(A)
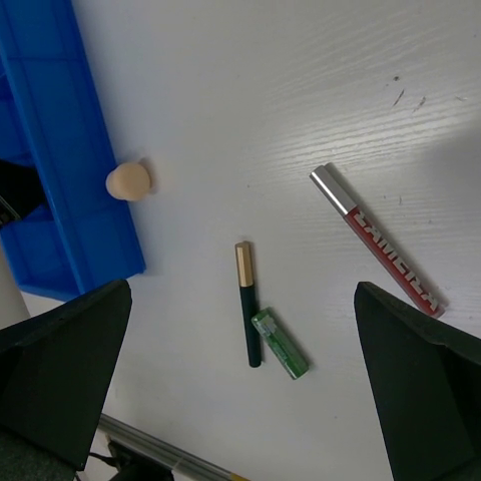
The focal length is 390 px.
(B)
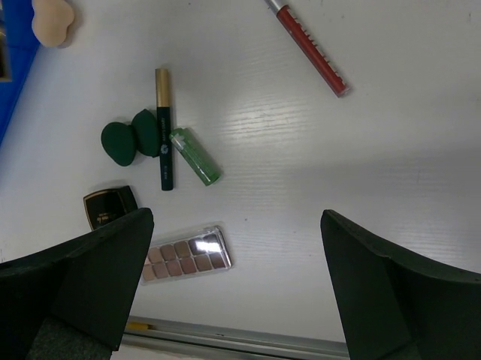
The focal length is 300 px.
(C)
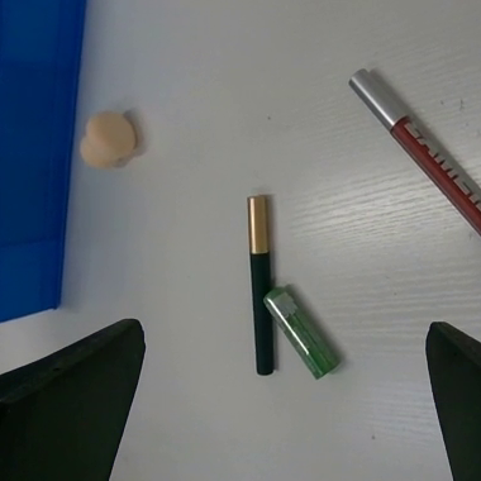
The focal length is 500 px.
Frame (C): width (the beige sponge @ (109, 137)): 4.5 centimeters.
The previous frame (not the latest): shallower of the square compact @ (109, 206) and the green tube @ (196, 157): The green tube.
